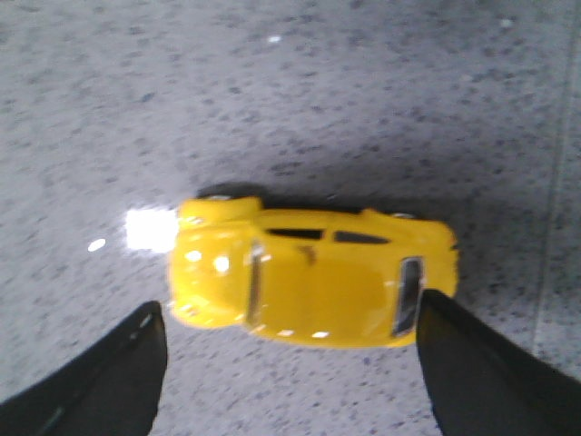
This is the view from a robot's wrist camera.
depth to pixel <297, 327>	5.6 inches.
pixel <57, 232>/pixel <377, 231> farther from lens	Pixel <57, 232>.
depth to pixel <198, 284>	6.1 inches.
camera-to-pixel <529, 91> distance	6.2 inches.
Euclidean distance pixel <297, 327> to pixel <390, 37>	4.2 inches.
pixel <57, 232>–pixel <529, 91> distance	7.4 inches.
viewer distance to pixel <288, 88>	6.6 inches.
pixel <390, 37> depth estimate	6.3 inches.
